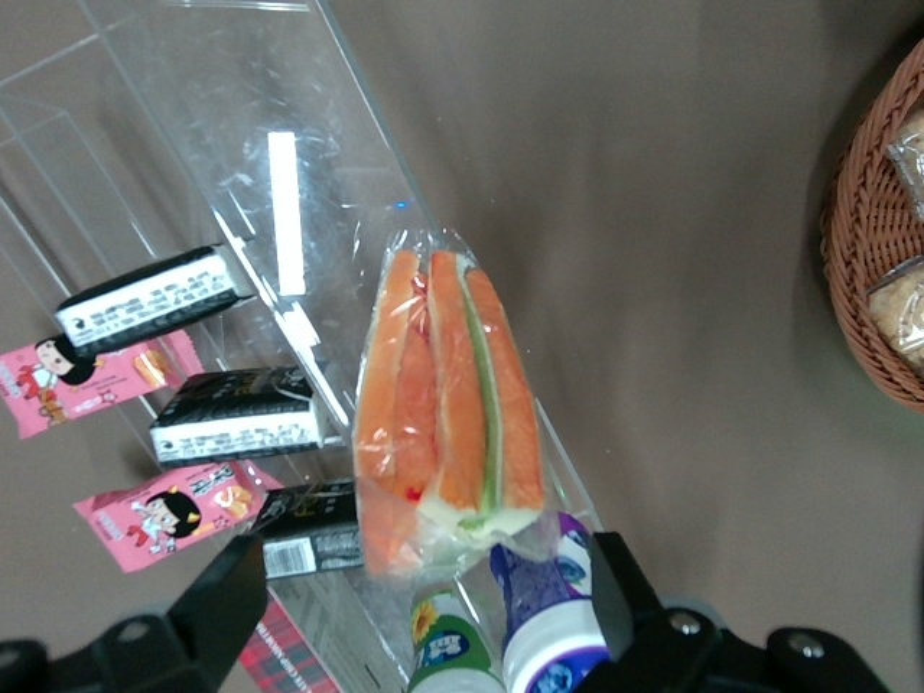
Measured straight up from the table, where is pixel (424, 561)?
It's 8.9 inches up.

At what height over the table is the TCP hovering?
The tips are 9.6 inches up.

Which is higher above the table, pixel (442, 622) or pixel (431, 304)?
Pixel (431, 304) is higher.

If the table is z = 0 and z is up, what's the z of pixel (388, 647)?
It's 1.9 inches up.

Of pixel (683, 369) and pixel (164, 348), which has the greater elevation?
It's pixel (164, 348).

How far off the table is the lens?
The camera is at 14.9 inches.

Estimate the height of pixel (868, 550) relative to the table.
It's 0.0 inches up.

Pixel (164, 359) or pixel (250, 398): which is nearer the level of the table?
Pixel (164, 359) is lower.

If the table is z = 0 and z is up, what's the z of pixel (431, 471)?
Its height is 9.7 inches.

